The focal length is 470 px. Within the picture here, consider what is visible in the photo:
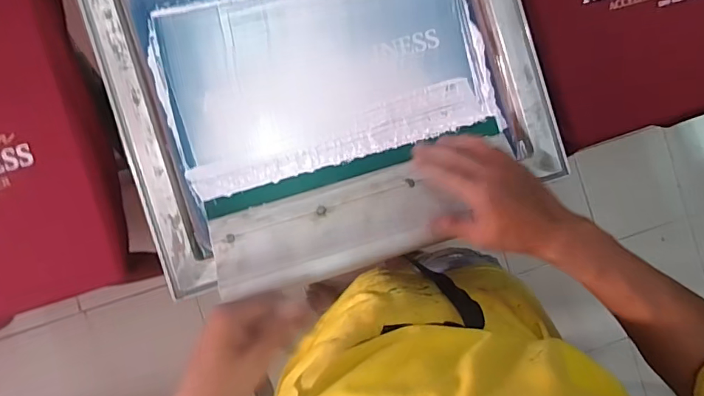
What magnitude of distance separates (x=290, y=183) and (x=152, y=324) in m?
1.038

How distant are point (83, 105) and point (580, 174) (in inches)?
49.82

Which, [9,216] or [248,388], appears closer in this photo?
[248,388]

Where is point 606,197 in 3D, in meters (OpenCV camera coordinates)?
(0.782, -0.002, 1.412)

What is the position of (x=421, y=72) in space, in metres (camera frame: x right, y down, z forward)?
(0.083, -0.149, 0.554)

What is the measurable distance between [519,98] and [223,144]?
34.6cm

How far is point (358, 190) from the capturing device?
0.521 meters

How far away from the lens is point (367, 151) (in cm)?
54.6

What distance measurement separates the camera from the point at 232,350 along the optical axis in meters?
0.383

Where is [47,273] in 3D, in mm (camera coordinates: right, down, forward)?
(-348, 86, 549)

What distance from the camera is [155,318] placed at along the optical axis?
1367mm

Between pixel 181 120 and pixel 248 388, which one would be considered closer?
pixel 248 388

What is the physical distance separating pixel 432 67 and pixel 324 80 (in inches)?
5.09

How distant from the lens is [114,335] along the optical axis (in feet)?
4.386

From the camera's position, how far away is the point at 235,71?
55.1 centimetres

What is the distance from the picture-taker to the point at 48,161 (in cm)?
53.0

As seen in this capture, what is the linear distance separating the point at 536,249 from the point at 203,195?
359mm

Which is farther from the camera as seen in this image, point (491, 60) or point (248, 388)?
point (491, 60)

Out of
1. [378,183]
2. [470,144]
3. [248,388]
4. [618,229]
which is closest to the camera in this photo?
[248,388]

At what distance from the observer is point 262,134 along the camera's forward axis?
551mm

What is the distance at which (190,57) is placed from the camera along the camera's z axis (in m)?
0.544

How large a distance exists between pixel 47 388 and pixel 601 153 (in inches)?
67.74

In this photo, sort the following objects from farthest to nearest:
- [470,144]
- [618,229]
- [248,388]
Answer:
[618,229]
[470,144]
[248,388]
